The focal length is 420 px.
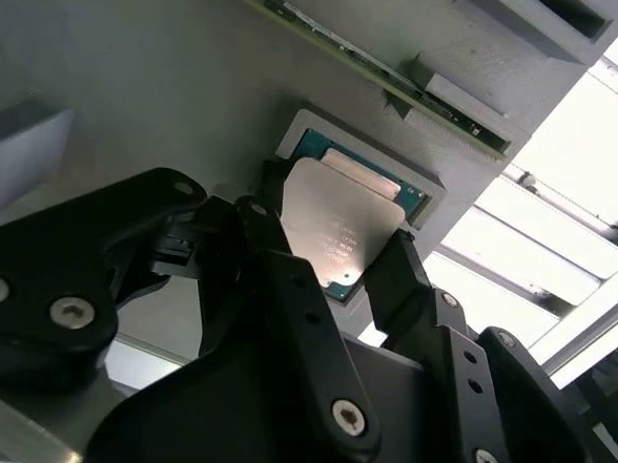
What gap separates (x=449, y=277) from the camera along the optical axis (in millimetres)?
182

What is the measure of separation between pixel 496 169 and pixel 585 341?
0.113m

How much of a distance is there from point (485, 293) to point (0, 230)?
178 mm

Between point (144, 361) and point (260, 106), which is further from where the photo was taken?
point (144, 361)

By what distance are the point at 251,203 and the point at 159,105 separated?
5.5 centimetres

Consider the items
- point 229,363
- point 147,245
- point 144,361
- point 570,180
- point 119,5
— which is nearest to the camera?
point 229,363

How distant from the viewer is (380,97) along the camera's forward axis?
0.138 m

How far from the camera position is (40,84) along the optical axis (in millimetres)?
137

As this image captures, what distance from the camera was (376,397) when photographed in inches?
3.02

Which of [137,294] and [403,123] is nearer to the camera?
[137,294]

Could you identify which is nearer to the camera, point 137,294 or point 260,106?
point 137,294

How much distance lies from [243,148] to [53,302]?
96 mm

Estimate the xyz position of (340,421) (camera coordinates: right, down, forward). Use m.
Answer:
(0.005, 0.028, 0.060)

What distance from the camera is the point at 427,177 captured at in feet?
0.467

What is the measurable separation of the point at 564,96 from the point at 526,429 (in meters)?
0.106

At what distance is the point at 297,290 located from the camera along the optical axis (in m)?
0.084

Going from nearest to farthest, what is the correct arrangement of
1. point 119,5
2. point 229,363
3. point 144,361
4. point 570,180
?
point 229,363
point 119,5
point 570,180
point 144,361

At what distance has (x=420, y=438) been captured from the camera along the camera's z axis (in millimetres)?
73

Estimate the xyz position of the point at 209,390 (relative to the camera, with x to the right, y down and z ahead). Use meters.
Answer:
(-0.016, 0.025, 0.065)

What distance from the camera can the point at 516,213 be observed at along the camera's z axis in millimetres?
166

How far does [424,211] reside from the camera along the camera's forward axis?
0.145 metres

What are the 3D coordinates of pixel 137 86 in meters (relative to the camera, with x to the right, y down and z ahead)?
(-0.057, -0.048, 0.137)

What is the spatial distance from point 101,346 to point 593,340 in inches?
8.69
